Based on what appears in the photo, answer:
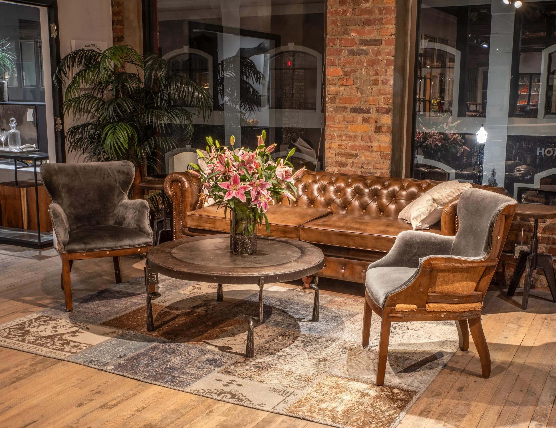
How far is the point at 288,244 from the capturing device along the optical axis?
394 centimetres

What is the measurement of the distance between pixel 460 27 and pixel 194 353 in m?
3.65

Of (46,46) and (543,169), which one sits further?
(46,46)

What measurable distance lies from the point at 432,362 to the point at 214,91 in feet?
13.0

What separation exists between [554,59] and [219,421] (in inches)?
157

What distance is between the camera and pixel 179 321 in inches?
155

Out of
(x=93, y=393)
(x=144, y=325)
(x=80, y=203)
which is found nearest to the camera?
(x=93, y=393)

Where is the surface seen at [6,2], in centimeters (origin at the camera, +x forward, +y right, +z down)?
(539, -255, -199)

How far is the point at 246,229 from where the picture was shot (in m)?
3.59

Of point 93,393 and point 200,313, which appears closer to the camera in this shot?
point 93,393

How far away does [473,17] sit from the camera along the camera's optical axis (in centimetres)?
502

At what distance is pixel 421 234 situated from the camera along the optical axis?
3525 millimetres

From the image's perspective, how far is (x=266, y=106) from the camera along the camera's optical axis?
5.97m

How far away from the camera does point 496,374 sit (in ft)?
10.6

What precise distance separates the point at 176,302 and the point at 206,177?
1270mm

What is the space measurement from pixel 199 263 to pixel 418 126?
2920mm

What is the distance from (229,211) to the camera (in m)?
5.18

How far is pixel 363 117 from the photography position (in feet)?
17.4

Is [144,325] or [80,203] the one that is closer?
[144,325]

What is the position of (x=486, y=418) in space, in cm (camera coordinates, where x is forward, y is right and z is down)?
(275, 100, 98)

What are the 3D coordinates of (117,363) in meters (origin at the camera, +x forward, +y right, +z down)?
(3.28, -0.91, 0.85)

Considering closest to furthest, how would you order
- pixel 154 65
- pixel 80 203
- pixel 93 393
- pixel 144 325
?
pixel 93 393 → pixel 144 325 → pixel 80 203 → pixel 154 65

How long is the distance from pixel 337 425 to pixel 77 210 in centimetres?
294
